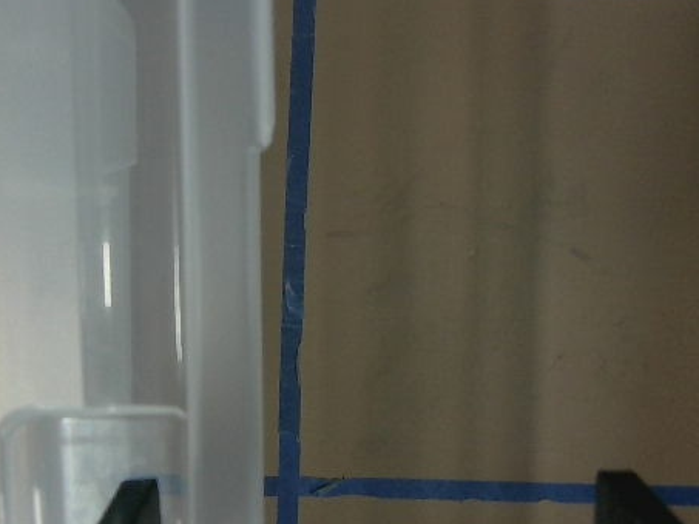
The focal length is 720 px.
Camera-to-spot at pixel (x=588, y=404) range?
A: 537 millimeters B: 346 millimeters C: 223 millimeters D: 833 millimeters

B: 346 millimeters

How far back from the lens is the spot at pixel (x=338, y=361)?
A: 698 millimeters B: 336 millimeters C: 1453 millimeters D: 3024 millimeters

B: 336 millimeters

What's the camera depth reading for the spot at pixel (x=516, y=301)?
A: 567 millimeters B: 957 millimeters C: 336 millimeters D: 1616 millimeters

C: 336 millimeters

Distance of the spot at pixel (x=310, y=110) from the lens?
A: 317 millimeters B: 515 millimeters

A: 317 millimeters

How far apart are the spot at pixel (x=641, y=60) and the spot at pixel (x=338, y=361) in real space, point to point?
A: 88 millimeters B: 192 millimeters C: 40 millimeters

B: 192 millimeters

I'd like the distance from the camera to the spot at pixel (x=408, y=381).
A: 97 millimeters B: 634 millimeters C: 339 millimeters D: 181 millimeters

C: 339 millimeters

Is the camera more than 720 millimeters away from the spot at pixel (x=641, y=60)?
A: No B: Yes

A: No

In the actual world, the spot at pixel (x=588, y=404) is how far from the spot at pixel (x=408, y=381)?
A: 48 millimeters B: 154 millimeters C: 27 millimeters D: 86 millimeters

D: 86 millimeters

